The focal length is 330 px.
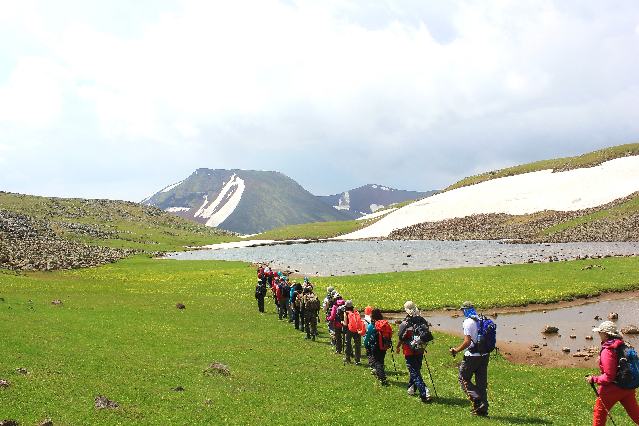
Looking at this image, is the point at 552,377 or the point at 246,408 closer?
the point at 246,408

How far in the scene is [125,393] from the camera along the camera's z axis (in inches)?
379

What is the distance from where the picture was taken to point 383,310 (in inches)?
1017

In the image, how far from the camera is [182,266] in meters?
59.1

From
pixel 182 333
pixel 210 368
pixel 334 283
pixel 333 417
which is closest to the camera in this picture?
pixel 333 417

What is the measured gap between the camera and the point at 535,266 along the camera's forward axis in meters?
36.8

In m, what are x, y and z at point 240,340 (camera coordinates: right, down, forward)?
(-4.17, 6.69, 17.33)

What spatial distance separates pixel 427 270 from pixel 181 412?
1462 inches

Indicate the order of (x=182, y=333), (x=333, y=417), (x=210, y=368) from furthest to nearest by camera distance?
(x=182, y=333), (x=210, y=368), (x=333, y=417)

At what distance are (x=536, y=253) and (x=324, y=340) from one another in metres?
49.3

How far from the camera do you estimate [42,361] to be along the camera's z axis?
34.1 feet

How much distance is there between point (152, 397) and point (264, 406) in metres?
3.29

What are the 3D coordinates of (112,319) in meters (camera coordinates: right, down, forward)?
(-10.97, 5.65, 17.53)

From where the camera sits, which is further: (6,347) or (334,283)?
(334,283)

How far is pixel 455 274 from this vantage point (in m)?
36.5

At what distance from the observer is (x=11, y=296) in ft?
63.0

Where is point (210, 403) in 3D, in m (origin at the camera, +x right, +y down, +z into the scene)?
(-3.23, 5.65, 9.81)

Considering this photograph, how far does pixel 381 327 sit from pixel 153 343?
10.1 m

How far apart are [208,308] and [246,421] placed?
17.8 m

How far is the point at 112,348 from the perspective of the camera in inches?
510

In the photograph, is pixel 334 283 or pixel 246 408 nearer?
pixel 246 408

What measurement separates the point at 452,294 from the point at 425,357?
19453 millimetres

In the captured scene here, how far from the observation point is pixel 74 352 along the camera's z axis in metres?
11.7
